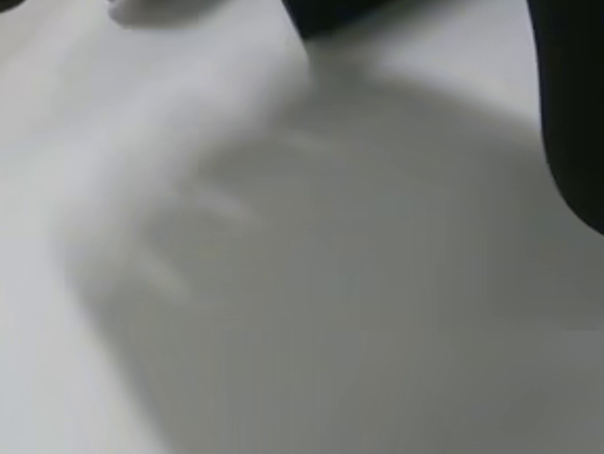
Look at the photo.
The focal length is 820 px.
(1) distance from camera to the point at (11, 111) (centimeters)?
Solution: 39.6cm.
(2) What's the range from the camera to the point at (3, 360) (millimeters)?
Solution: 258mm.
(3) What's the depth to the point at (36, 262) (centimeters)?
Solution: 28.3cm.
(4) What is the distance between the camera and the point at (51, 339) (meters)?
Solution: 0.250m.
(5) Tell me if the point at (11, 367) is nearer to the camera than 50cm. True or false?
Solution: True.
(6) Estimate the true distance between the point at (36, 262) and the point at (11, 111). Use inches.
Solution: 5.6in.
